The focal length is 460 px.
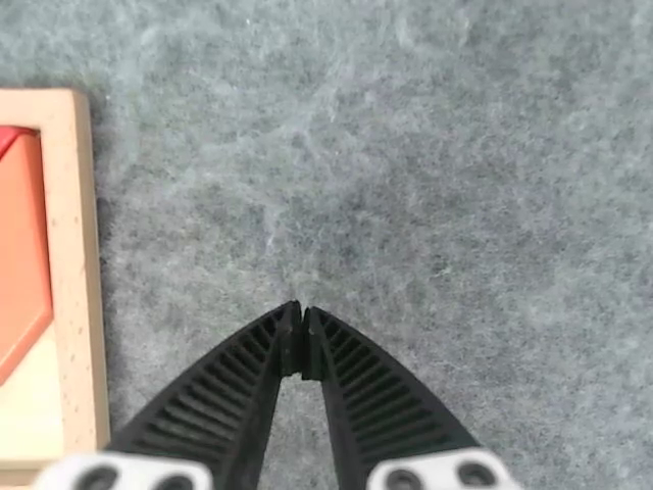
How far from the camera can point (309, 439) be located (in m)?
0.144

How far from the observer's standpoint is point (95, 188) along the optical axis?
0.446 feet

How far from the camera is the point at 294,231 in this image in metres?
0.138

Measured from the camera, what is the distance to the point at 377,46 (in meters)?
0.134

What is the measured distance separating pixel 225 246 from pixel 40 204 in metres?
0.051

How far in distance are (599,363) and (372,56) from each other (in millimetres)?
116

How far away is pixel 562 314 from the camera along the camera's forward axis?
0.467ft

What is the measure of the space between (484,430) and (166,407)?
0.102 metres

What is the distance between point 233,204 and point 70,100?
51 millimetres

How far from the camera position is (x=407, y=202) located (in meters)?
0.139

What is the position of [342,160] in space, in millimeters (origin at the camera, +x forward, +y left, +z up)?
(137, -6, 23)

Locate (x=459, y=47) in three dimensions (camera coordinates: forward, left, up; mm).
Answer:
(135, -40, 55)

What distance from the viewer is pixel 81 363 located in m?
0.132

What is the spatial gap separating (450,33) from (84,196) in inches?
4.45

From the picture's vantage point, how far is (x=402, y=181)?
138 millimetres

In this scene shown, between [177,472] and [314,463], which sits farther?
[314,463]

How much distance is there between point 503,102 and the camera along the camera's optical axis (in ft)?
0.449

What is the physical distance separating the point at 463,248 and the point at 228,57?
8.9cm

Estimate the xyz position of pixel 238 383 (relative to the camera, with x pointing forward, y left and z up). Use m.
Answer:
(0.098, 0.018, -0.030)

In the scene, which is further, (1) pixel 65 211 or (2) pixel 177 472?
(1) pixel 65 211
